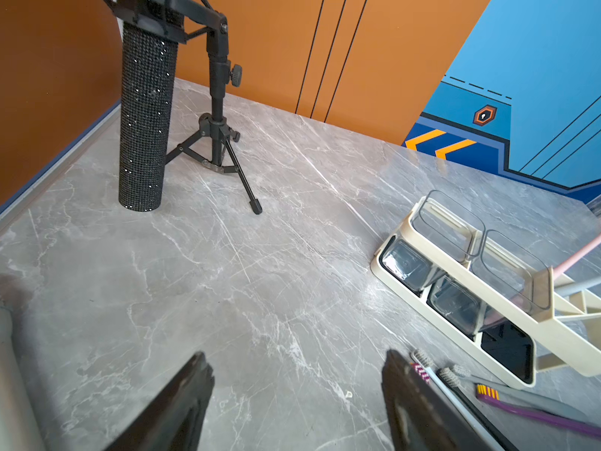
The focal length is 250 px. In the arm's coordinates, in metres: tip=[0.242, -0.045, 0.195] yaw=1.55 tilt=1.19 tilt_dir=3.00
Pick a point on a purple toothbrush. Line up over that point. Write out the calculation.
Purple toothbrush: at (577, 426)
Going straight down, the gripper lands at: (243, 416)
Error right in the picture ~ 0.390 m
Error up in the picture ~ -0.005 m
Picture right, in the arm's axes = (cos(yaw), sin(yaw)) = (cos(1.55), sin(1.55)) = (0.021, 1.000)
Picture up, in the arm's axes = (-sin(yaw), cos(yaw)) = (-1.000, 0.021)
Move = error right * picture right + error up * picture up = 0.390 * (0.021, 1.000) + (-0.005) * (-1.000, 0.021) = (0.013, 0.390) m
Target = tip + move = (0.242, -0.045) + (0.013, 0.390) = (0.255, 0.345) m
Distance to move = sqrt(0.013**2 + 0.390**2) = 0.390 m
Already lined up (within 0.02 m)? 0.390 >= 0.02, so no
